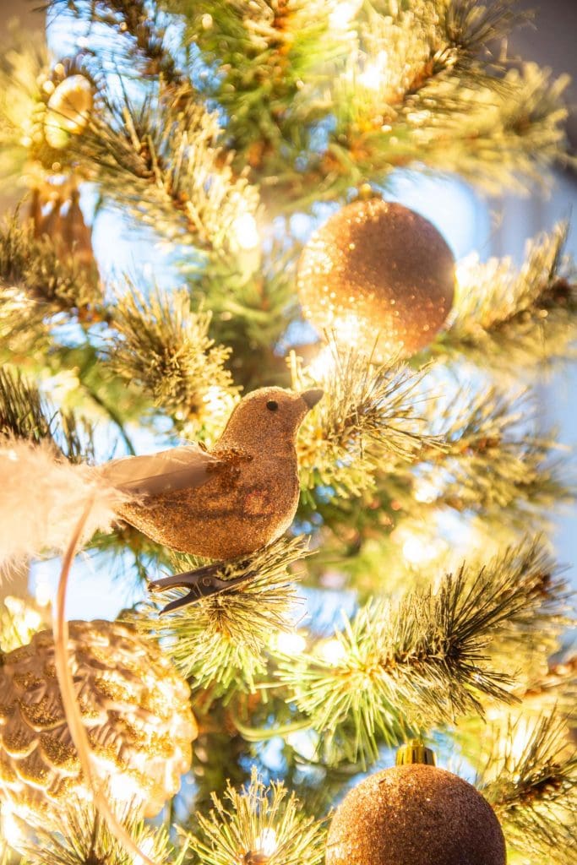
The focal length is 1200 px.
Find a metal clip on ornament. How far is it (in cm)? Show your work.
Position in the image: (195, 584)
Endpoints: (149, 590), (249, 573)
Size in pixels = √((249 − 149)² + (590 − 573)²) = 101 px
Actual size ≈ 4.3 cm
Depth = focal length × actual size ÷ size in pixels = 1200 × 4.3 ÷ 101 = 51.1 cm
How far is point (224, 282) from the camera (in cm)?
69.5
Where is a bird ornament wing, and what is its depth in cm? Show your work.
Position in the image: (160, 470)
Endpoints: (104, 477), (221, 462)
Size in pixels = √((221 − 104)² + (477 − 462)²) = 118 px
Actual size ≈ 4.9 cm
Depth = focal length × actual size ÷ size in pixels = 1200 × 4.9 ÷ 118 = 49.8 cm
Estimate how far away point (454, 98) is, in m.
0.676
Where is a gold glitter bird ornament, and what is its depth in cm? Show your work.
Position in the image: (220, 481)
Endpoints: (139, 530), (321, 396)
Size in pixels = √((321 − 139)² + (530 − 396)²) = 226 px
Actual size ≈ 9.6 cm
Depth = focal length × actual size ÷ size in pixels = 1200 × 9.6 ÷ 226 = 51.0 cm
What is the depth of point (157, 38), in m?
0.614
